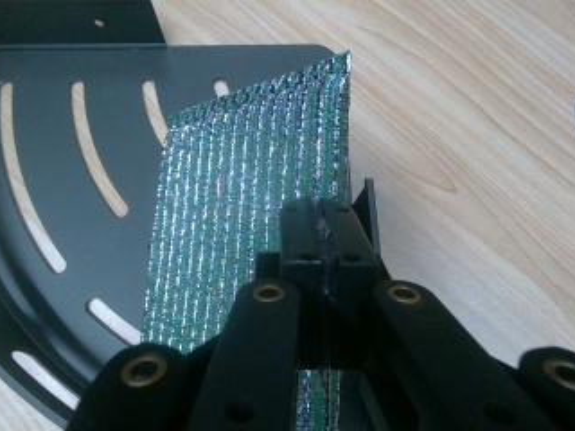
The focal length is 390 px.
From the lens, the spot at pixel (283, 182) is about 0.14 m away.
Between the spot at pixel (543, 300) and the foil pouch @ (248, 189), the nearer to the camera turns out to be the foil pouch @ (248, 189).
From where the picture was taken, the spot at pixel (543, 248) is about 0.21 m away.
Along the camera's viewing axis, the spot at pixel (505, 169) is 0.22 m out.
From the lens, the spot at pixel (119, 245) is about 0.19 m away.
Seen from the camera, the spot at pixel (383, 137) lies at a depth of 0.22 m.
